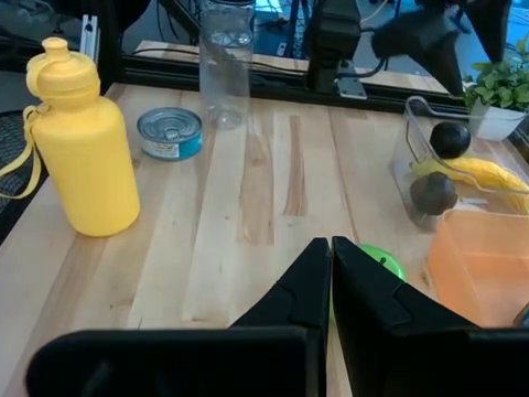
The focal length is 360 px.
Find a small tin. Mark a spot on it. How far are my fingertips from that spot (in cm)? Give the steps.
Where the fingertips would meet: pixel (337, 256), depth ~ 10.9 cm
Small tin: pixel (170, 125), depth ~ 49.0 cm
Ahead = object depth - fingertip depth = 49.0 - 10.9 = 38.1 cm
Right of the fingertips ~ -19.1 cm
Down from the fingertips ~ -11.4 cm
Total distance = sqrt(ahead**2 + right**2 + down**2) = sqrt(38.1**2 + (-19.1)**2 + (-11.4)**2) = 44.1 cm
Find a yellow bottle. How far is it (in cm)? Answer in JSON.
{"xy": [75, 125], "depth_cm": 29.4}
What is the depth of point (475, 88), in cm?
60.0
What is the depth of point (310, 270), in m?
0.08
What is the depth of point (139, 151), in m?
0.49
